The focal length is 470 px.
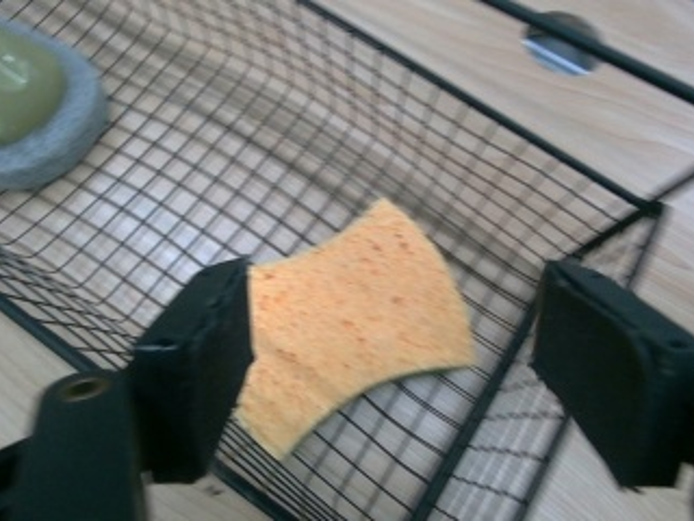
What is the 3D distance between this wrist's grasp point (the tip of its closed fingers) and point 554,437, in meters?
0.064

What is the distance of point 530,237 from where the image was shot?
23.2 centimetres

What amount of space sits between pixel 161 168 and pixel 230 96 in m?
0.055

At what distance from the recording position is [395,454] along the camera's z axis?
194 mm

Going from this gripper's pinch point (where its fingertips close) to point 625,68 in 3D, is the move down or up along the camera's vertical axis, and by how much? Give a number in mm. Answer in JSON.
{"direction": "up", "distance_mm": 56}

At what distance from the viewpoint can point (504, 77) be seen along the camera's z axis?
26.9 cm

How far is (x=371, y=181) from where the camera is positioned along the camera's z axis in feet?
0.786

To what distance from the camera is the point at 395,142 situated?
0.249 m

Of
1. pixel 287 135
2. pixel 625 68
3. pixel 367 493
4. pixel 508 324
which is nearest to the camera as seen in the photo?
pixel 625 68

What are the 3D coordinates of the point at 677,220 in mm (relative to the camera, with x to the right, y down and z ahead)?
(173, -21, 242)

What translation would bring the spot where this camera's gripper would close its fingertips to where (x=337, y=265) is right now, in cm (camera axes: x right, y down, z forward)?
(-1.5, -0.4, 10.2)

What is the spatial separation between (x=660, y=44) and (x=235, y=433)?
32.4cm

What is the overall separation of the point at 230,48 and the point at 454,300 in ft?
0.607

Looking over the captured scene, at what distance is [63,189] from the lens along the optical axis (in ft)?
0.746

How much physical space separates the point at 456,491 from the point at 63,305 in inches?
7.34

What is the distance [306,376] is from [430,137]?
0.139 m

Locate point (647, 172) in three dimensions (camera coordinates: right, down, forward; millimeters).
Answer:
(162, -48, 251)

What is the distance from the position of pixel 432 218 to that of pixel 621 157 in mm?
114

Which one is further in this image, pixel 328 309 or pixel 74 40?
pixel 74 40

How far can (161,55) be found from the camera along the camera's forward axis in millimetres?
259

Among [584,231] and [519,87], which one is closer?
[584,231]

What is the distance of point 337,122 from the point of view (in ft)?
0.827

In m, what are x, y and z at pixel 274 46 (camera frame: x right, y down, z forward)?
(-0.041, -0.121, 0.266)

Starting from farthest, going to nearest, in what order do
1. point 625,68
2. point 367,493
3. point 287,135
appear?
point 287,135, point 367,493, point 625,68

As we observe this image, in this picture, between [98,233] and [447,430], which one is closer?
[447,430]

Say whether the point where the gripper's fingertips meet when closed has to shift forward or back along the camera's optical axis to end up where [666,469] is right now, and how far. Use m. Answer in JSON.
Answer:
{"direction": "back", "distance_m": 0.046}

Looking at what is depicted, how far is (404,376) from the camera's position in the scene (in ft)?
0.668
